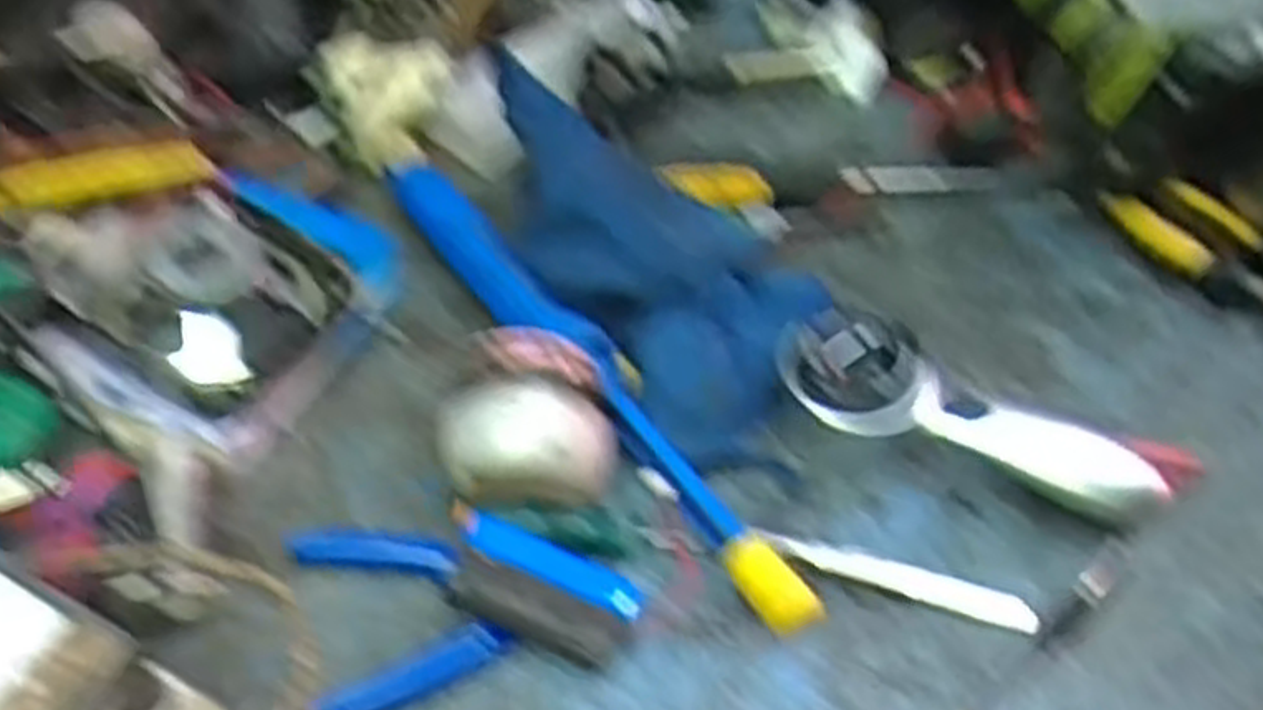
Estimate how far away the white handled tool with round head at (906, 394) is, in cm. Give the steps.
Edge pixels: (782, 337), (1164, 504)
True size: about 17.0 cm
Size in the image = sqrt((1164 - 782)^2 + (504 - 337)^2) = 417 px
Focal length: about 1210 px
Distance = focal length * true size / size in the image = 1210 * 17.0 / 417 = 49.3 cm
